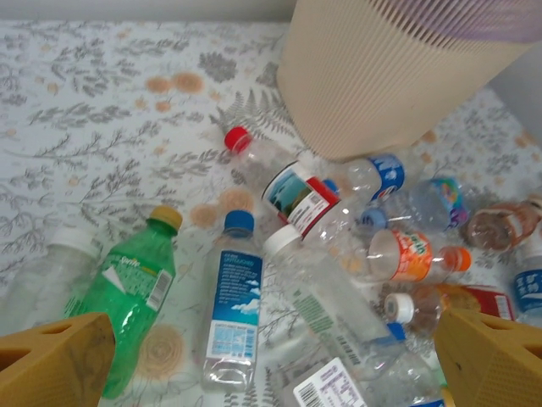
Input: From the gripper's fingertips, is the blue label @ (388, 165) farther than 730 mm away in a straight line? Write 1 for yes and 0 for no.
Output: 0
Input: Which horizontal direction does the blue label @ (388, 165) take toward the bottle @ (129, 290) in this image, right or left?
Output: Left.
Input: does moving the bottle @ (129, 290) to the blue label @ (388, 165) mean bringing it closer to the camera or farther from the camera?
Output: Farther.
